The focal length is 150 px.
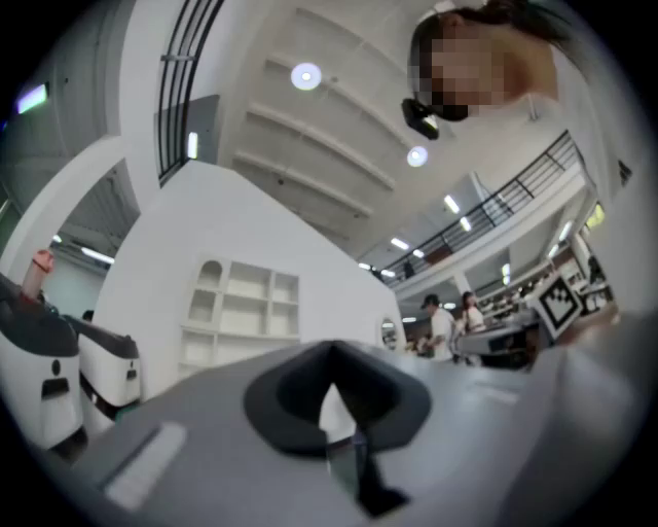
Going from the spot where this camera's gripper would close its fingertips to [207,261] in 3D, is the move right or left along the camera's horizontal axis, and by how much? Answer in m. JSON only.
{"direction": "left", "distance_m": 1.071}

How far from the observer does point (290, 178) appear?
15.730 ft

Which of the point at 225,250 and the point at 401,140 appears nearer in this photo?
the point at 225,250

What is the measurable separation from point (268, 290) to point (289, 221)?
1.249m

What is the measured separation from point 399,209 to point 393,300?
411.4 cm

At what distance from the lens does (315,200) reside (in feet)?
18.393

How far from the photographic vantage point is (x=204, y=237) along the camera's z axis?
1.405 meters

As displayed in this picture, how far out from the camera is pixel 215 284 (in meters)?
1.131

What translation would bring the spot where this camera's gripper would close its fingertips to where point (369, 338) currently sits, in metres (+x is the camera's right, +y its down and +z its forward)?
(0.535, 0.973, 1.851)

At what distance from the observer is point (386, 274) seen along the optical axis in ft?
20.274

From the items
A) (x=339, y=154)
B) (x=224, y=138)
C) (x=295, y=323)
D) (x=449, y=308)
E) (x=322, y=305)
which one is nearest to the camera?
(x=295, y=323)

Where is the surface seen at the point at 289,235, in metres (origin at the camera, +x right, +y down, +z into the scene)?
(-0.564, -0.390, 2.108)

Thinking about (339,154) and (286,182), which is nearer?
(339,154)

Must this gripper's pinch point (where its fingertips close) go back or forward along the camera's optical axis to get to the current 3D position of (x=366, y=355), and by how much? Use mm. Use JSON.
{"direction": "back", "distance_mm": 20}

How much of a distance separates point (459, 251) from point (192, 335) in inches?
195.66

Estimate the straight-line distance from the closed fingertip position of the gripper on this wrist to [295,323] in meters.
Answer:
1.420

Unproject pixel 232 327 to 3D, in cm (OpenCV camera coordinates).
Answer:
(-87.8, 58.8, 121.3)

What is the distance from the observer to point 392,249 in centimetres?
663.2

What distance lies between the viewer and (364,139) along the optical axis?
4056 millimetres

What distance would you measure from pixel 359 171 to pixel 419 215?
9.089 ft

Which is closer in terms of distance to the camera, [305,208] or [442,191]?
[442,191]

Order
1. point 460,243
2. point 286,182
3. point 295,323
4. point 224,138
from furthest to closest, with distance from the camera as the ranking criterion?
1. point 286,182
2. point 460,243
3. point 224,138
4. point 295,323

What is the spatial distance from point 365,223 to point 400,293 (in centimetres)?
344.4

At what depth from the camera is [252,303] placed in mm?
1328

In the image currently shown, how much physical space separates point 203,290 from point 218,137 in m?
3.712

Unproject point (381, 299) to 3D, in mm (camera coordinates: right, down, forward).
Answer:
(883, 610, 2514)

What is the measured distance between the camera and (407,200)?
5.106m
